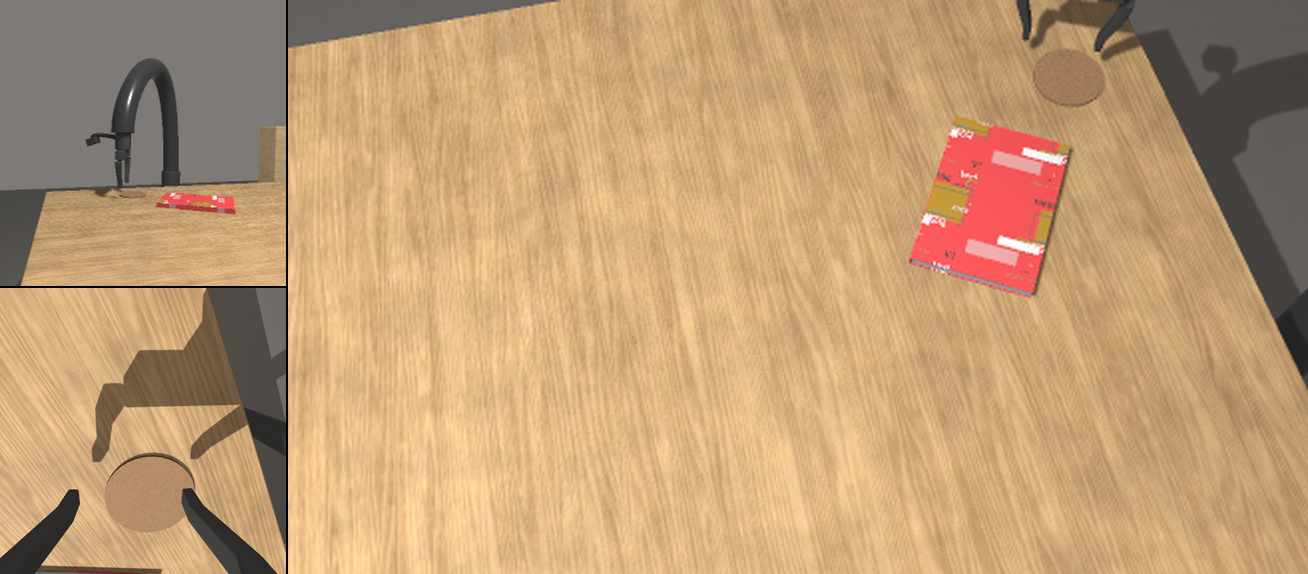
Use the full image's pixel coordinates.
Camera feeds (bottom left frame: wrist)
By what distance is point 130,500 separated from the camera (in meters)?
0.191

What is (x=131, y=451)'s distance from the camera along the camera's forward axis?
0.178 m

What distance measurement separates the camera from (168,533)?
21.4 centimetres

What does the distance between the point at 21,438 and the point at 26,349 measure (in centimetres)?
7.5

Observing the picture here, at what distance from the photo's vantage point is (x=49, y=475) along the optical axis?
17.9 centimetres

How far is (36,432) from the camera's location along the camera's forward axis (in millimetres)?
165

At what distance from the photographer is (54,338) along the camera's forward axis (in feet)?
0.469

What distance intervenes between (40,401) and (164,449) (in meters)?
0.115

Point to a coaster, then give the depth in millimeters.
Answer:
[147, 493], 190 millimeters

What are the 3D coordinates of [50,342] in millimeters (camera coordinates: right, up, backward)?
(-70, 66, -143)

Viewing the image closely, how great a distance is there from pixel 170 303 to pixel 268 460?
130.7 cm

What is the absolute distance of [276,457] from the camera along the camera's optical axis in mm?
1197

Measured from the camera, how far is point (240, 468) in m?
0.195

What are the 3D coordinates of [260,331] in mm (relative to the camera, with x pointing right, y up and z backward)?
(553, 471, -957)

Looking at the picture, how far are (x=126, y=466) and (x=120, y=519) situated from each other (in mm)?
61
